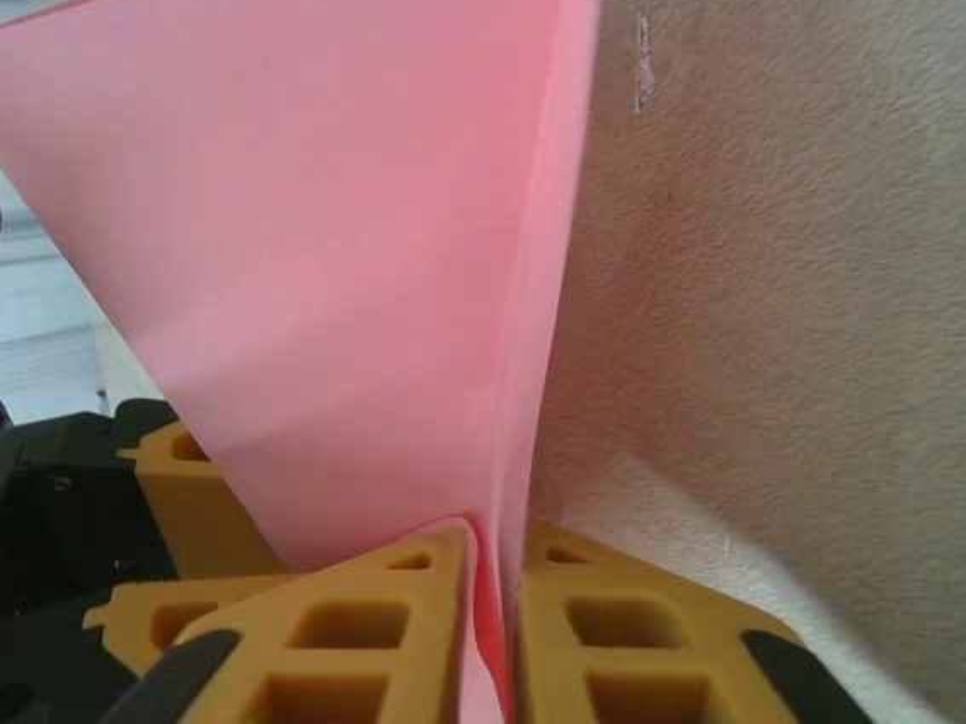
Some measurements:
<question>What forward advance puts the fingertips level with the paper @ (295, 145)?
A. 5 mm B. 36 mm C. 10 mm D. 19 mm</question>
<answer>B. 36 mm</answer>
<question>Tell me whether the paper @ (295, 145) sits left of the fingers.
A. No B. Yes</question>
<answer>B. Yes</answer>
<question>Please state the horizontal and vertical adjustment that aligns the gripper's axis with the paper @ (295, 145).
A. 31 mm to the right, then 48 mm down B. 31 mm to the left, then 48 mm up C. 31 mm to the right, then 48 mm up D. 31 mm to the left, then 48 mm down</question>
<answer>B. 31 mm to the left, then 48 mm up</answer>
